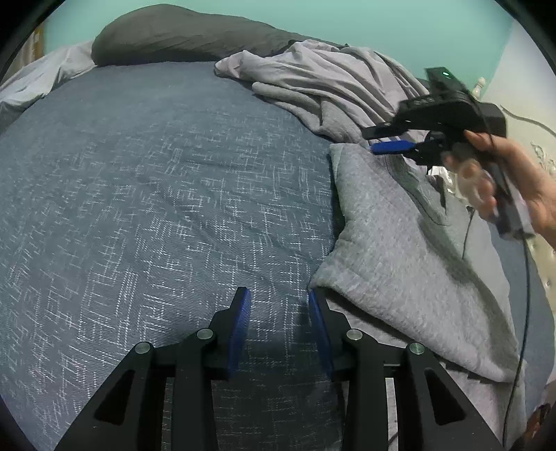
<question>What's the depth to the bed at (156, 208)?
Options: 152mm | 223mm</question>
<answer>152mm</answer>
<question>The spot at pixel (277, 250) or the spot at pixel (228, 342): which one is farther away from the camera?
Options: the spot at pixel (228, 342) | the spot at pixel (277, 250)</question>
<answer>the spot at pixel (277, 250)</answer>
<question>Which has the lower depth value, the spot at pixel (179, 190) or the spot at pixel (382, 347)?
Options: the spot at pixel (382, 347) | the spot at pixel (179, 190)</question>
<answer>the spot at pixel (382, 347)</answer>
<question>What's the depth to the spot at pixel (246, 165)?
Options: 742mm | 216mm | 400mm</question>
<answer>216mm</answer>
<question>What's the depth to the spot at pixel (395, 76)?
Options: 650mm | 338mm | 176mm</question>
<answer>338mm</answer>
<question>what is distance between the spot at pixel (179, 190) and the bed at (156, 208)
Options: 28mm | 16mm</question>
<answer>28mm</answer>
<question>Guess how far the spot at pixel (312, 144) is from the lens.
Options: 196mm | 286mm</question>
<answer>286mm</answer>
